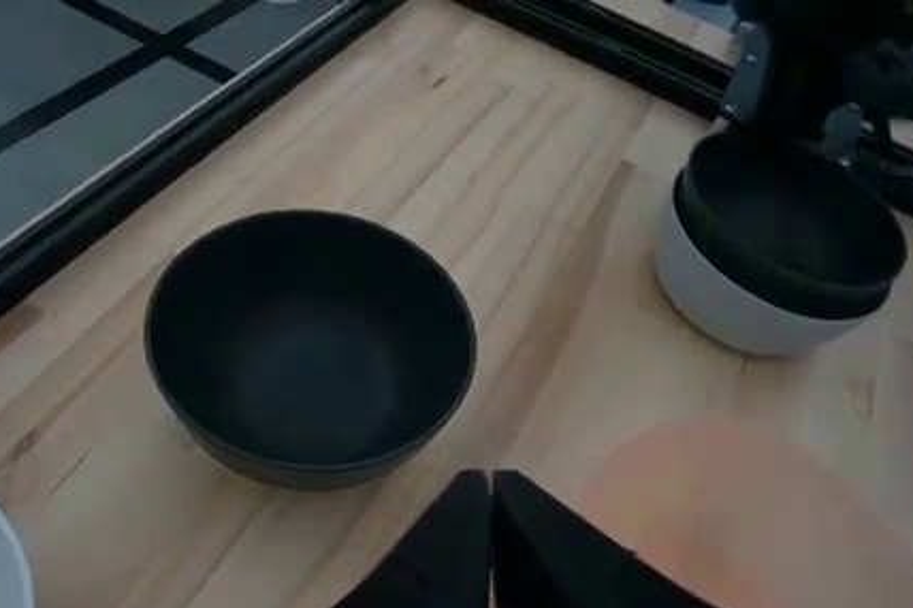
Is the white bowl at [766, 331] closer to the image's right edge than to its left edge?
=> yes
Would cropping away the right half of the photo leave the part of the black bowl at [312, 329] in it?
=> yes
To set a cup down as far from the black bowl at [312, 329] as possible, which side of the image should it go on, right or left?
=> right
